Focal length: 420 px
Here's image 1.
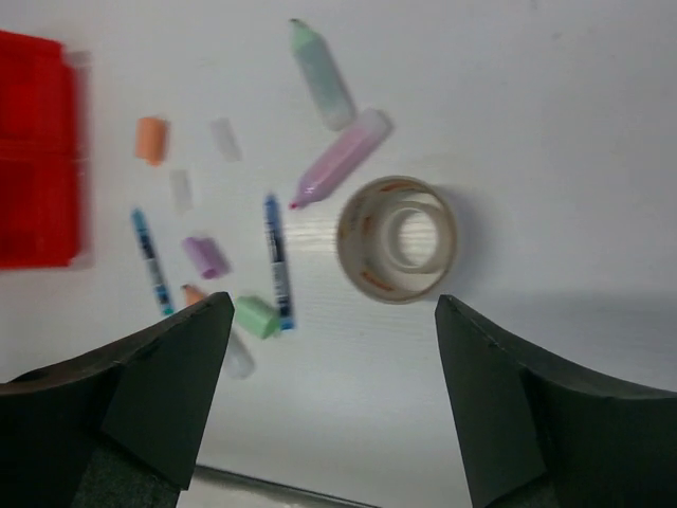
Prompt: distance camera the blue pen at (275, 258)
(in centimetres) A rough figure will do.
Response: 36 centimeters

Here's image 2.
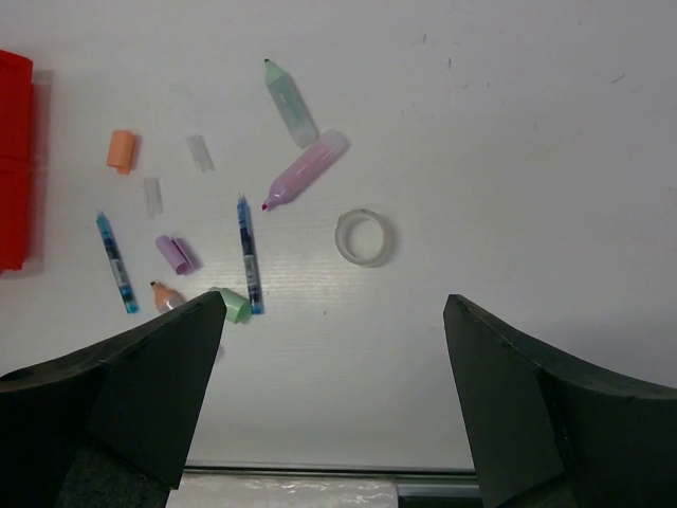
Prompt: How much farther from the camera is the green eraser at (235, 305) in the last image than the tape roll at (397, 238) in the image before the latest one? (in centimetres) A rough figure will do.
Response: 8 centimeters

